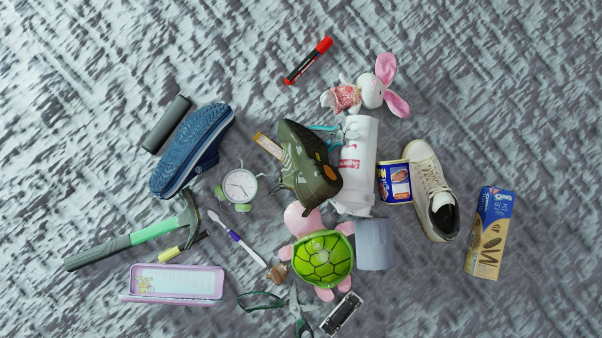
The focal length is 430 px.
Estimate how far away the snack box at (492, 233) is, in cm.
97.5
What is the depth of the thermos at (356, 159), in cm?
96.2
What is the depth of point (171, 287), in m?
0.894
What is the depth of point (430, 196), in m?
0.908
